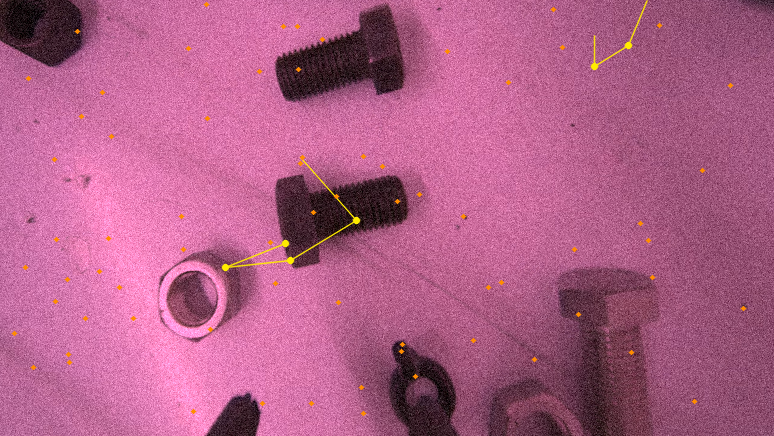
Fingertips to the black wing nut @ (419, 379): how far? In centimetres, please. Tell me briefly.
I estimate 4.7 cm.
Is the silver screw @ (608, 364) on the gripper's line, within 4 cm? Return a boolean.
false
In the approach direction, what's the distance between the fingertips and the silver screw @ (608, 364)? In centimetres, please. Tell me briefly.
Estimated 2.1 cm.
